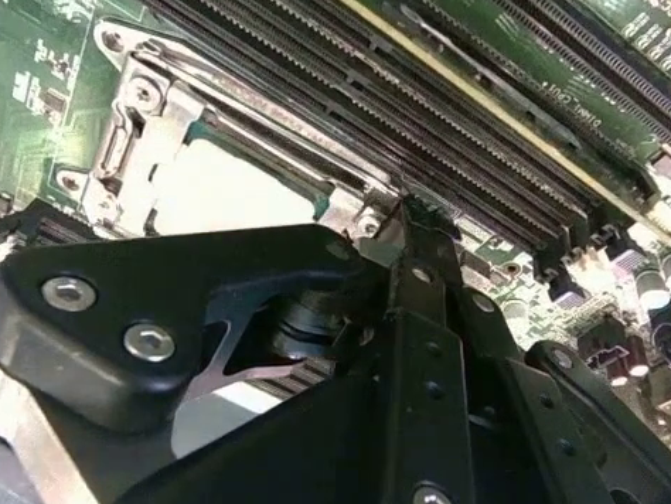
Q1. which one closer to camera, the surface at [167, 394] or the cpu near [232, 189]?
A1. surface at [167, 394]

